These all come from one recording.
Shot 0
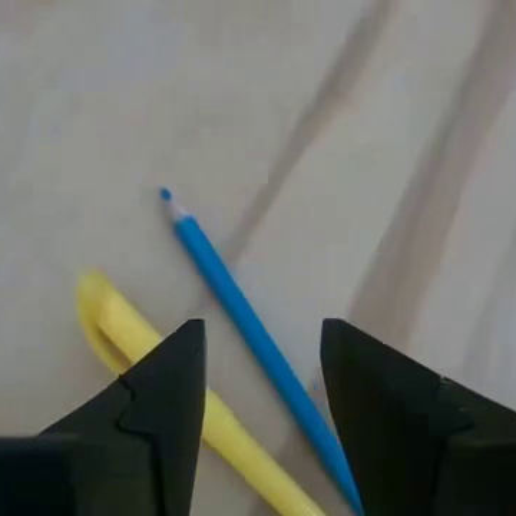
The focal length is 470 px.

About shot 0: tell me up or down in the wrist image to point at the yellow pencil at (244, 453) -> That's a move down.
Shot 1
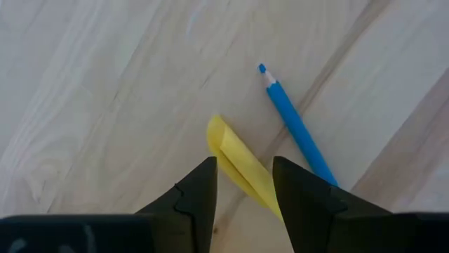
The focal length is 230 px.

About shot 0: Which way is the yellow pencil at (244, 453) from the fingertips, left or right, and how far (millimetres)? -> Something like 5 mm to the left.
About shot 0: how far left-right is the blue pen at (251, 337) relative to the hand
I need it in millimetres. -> Close to 2 mm to the left.
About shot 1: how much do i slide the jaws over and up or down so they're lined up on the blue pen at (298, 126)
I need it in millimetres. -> 26 mm to the right and 17 mm up, roughly.
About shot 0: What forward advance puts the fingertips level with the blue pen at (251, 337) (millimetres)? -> About 33 mm.
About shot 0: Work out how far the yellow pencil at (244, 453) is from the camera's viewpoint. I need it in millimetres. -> Close to 137 mm.
